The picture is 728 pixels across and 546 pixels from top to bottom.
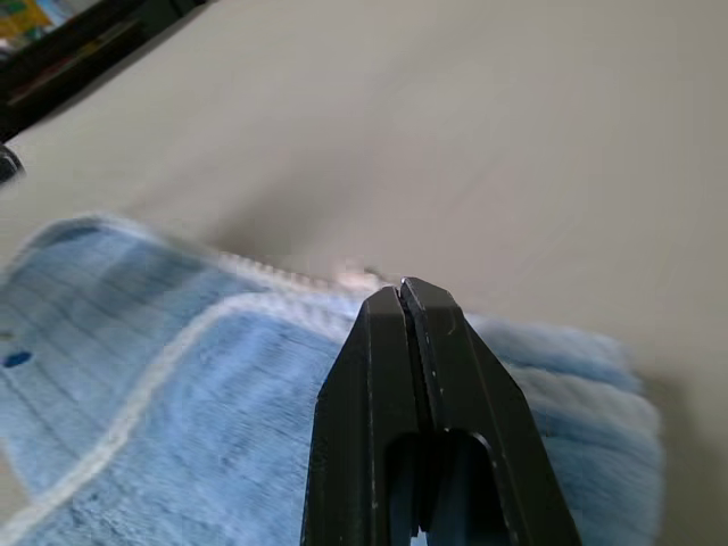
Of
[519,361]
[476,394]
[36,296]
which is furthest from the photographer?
[36,296]

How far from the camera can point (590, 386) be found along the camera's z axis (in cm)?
9.3

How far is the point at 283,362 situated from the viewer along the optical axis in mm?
125

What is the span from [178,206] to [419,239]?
16.8cm

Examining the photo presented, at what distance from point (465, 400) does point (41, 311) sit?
0.827 feet

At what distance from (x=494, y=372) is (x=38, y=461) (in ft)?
0.566

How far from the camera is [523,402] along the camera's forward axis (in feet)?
0.209

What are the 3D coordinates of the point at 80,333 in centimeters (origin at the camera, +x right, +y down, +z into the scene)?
(-13.0, 2.8, 20.7)

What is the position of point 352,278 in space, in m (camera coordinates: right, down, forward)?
(-0.002, 0.002, 0.169)

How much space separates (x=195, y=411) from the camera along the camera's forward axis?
131 millimetres

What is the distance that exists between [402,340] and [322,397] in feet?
0.051

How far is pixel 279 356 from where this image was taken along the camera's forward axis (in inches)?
5.03

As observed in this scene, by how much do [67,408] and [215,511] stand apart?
0.329 ft

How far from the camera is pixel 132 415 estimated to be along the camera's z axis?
146 millimetres

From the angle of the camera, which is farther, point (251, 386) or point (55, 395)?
point (55, 395)

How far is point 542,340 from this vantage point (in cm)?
10.7

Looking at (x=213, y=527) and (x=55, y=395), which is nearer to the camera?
(x=213, y=527)

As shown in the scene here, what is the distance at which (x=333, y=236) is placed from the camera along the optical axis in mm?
195

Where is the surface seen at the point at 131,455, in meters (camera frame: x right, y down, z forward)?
(-0.069, 0.055, 0.135)

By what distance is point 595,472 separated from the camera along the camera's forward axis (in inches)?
3.32

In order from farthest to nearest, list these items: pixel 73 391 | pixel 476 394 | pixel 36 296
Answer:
pixel 36 296 → pixel 73 391 → pixel 476 394

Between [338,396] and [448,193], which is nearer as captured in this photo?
[338,396]
